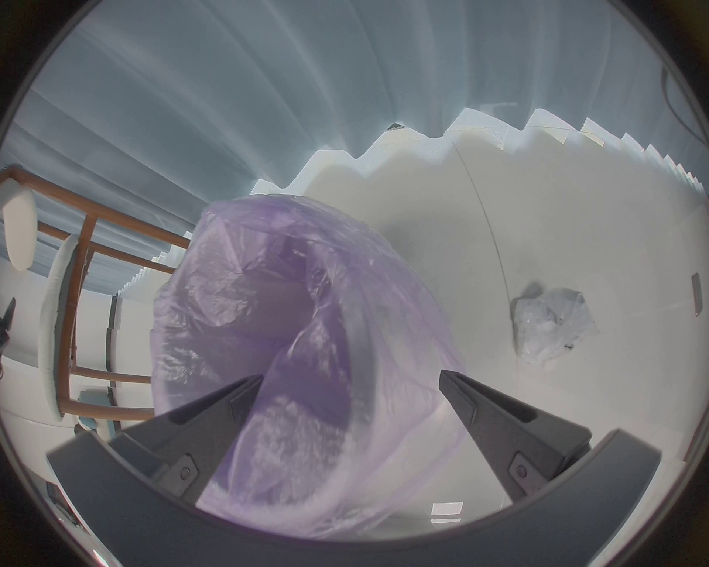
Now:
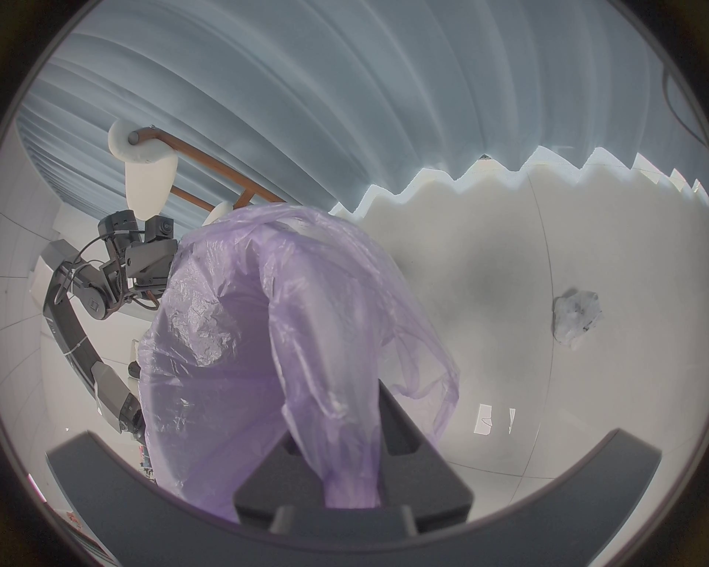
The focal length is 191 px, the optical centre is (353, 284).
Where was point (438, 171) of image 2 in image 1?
[335, 151]
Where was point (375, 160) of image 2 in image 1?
[246, 145]
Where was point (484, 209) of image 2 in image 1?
[398, 192]
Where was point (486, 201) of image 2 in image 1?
[401, 181]
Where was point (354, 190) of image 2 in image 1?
[236, 189]
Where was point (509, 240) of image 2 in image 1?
[438, 231]
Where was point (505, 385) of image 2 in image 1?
[459, 431]
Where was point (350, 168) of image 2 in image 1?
[224, 162]
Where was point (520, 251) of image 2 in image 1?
[456, 245]
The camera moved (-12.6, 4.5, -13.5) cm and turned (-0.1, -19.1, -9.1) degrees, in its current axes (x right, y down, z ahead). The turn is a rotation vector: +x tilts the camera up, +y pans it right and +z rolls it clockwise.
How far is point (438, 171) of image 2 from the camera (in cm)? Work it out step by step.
Same point in image 1: (335, 151)
Lens distortion: too large to triangulate
Depth ≈ 54.1 cm
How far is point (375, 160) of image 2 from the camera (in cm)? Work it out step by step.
Same point in image 1: (246, 145)
Lens distortion: too large to triangulate
Depth ≈ 50.1 cm
